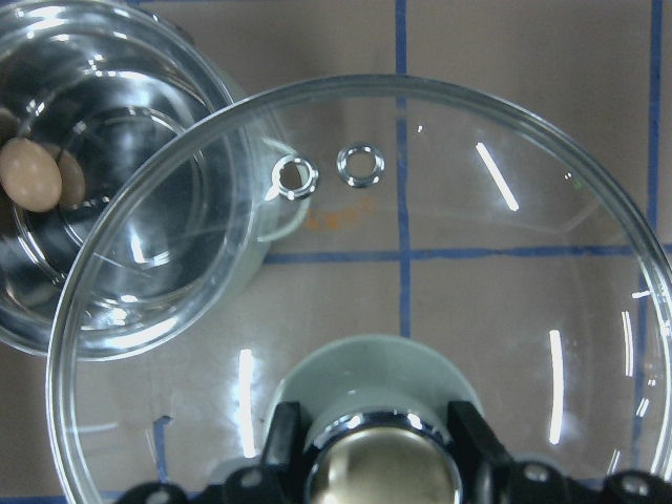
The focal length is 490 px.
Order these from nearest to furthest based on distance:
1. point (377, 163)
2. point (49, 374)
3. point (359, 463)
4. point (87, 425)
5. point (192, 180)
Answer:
point (359, 463)
point (49, 374)
point (377, 163)
point (192, 180)
point (87, 425)

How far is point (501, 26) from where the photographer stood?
44.2 cm

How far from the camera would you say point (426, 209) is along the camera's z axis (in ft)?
1.501

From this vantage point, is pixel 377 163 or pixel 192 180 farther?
pixel 192 180

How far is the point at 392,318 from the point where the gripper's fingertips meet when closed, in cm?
31.1

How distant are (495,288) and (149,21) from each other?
0.365 m

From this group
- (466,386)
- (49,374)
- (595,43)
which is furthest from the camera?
(595,43)

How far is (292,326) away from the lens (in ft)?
1.534

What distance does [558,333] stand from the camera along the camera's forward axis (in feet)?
1.548

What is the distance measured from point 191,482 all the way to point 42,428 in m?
0.155

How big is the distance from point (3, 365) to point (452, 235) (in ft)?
1.479

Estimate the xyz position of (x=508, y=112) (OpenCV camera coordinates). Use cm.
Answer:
(6.5, -5.3, 18.9)

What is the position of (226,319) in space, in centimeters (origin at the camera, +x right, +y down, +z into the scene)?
(-11.2, 6.8, 46.6)

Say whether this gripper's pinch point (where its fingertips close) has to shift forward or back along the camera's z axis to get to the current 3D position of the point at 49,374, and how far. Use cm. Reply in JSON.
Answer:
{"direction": "forward", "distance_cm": 2.4}

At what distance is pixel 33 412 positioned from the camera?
0.473 m

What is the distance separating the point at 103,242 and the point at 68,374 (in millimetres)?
52

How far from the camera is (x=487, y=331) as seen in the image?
1.545 ft

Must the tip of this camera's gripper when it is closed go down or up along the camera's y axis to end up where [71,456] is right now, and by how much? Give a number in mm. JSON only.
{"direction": "down", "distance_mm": 20}

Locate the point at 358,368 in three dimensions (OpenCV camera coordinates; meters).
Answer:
(0.005, 0.035, 0.142)

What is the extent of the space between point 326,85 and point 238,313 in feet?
1.040

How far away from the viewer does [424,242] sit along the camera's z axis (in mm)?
461

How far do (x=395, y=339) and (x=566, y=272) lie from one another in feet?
1.237

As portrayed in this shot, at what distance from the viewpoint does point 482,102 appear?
0.189 metres

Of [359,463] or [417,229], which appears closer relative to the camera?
[359,463]

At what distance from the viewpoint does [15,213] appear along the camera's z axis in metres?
0.392

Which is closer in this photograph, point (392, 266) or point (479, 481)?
point (479, 481)

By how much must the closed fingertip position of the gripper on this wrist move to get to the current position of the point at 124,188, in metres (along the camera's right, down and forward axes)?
(-0.095, -0.083, 0.027)
